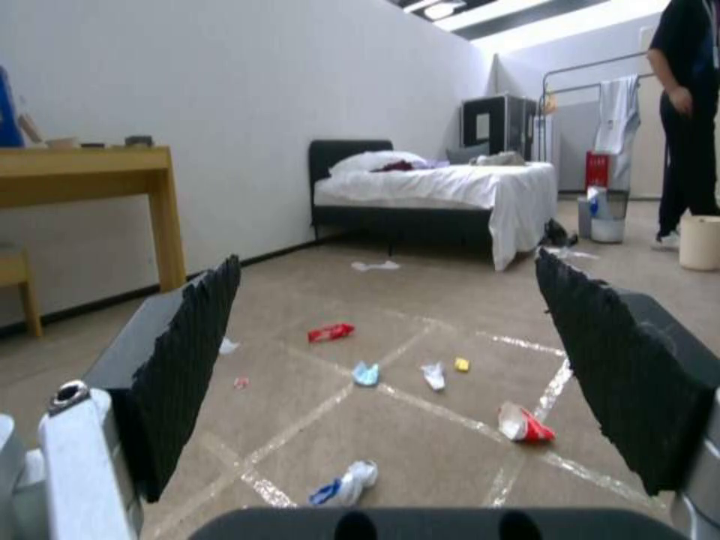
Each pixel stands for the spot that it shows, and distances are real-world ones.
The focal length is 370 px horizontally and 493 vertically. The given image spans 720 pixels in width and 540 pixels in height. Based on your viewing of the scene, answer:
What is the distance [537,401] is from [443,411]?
1.015 feet

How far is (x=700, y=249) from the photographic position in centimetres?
221.7

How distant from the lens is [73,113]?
2225 millimetres

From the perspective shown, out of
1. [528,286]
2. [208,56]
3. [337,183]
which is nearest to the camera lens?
[528,286]

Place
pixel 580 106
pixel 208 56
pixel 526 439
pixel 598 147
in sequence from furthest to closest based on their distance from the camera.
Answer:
pixel 580 106 > pixel 598 147 > pixel 208 56 > pixel 526 439

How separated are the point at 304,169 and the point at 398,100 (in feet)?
5.739

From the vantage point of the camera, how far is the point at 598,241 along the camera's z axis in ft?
10.005

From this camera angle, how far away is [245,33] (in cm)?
306.3

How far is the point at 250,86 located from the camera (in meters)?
3.133

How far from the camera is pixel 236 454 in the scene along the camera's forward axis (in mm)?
1076

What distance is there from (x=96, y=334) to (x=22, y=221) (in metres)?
0.709

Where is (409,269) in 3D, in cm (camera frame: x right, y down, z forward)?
(36.3, -0.4, 274.9)

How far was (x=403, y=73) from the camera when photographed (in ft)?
15.617

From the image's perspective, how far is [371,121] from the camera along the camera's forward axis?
4.345m

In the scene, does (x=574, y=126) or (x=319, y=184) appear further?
(x=574, y=126)

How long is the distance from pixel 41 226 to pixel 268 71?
1904 mm

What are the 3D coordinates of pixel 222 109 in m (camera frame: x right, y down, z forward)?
(-1.135, -0.986, 2.956)

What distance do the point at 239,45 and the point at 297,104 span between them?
0.663 m

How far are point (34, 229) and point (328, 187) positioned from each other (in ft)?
7.304

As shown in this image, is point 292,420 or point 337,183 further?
point 337,183

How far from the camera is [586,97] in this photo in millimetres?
5866

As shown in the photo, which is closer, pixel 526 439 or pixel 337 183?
pixel 526 439

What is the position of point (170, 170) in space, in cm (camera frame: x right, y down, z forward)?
(-121.8, -47.7, 230.8)
